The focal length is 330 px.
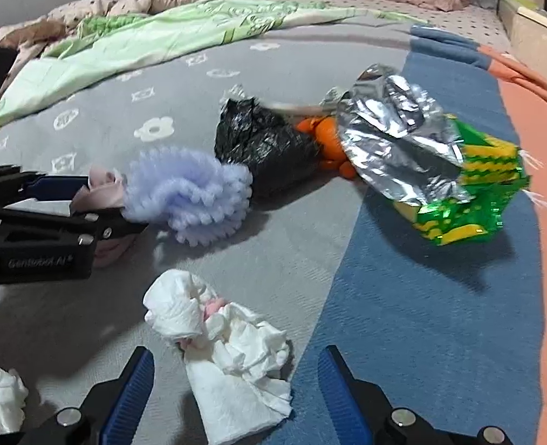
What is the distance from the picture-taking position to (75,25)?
0.878 metres

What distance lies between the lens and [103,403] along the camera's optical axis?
7.2 centimetres

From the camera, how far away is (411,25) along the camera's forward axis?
52.8cm

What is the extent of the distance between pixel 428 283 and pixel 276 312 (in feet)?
0.276

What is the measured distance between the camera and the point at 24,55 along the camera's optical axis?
68.4 cm

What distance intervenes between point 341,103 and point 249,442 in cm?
21.8

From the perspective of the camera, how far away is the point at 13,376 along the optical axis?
0.354ft

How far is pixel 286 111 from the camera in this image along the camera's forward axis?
280mm

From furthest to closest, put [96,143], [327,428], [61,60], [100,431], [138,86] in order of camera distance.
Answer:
[61,60] > [138,86] > [96,143] > [327,428] > [100,431]

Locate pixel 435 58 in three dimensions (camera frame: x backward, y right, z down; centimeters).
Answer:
(-40.7, 24.4, -24.9)

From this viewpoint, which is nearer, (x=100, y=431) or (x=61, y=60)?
(x=100, y=431)

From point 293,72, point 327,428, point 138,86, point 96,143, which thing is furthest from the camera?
point 138,86

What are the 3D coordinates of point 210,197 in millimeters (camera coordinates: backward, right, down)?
(-181, -34, -14)

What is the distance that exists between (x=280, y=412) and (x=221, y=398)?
0.028 meters

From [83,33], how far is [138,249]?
0.950 m

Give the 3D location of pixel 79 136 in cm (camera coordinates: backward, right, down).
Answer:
(-34.8, -23.3, -11.4)

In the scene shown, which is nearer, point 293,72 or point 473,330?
point 473,330

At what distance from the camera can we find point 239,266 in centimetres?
18.6

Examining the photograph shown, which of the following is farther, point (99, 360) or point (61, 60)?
point (61, 60)

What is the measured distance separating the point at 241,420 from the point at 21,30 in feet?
3.887

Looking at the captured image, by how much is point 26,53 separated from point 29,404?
1033 mm

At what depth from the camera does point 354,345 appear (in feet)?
0.471

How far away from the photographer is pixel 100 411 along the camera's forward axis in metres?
0.068
